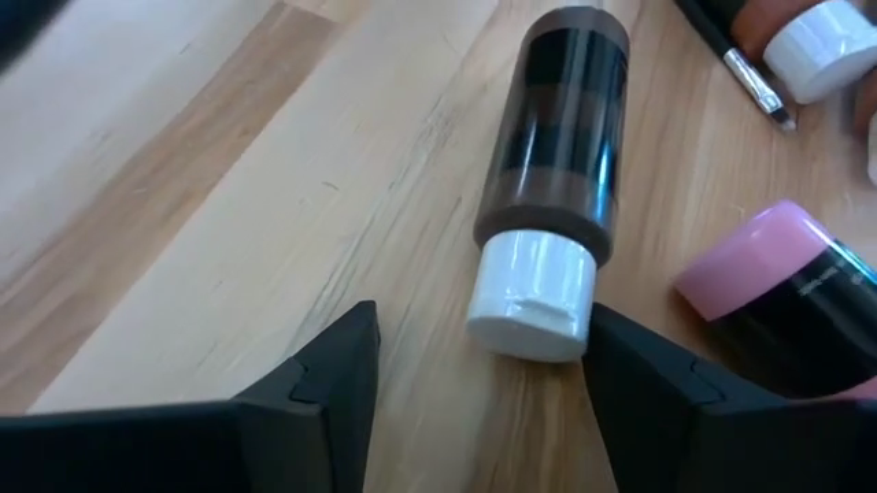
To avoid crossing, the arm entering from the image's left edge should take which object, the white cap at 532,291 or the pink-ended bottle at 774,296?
the white cap
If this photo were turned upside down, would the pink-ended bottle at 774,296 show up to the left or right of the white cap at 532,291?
left
